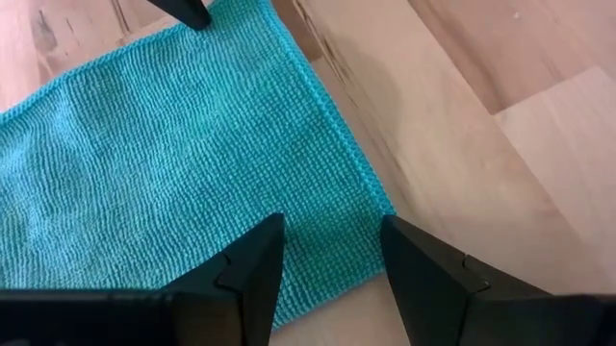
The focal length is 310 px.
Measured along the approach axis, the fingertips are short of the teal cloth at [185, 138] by 27 mm.
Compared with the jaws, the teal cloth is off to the left.
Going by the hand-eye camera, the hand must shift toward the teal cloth up.
